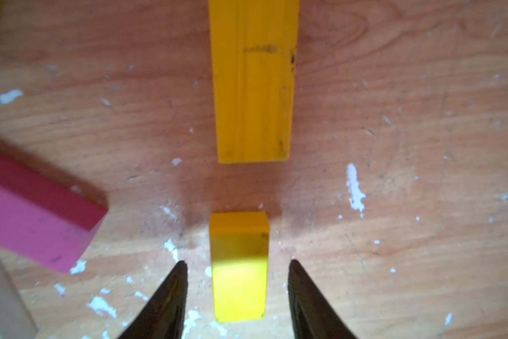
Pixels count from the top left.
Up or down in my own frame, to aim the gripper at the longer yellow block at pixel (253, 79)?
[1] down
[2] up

2

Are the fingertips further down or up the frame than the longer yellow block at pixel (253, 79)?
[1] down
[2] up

1

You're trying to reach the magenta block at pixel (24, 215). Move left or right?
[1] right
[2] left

2

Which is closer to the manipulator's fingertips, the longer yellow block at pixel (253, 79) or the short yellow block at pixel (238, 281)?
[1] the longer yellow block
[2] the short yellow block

2

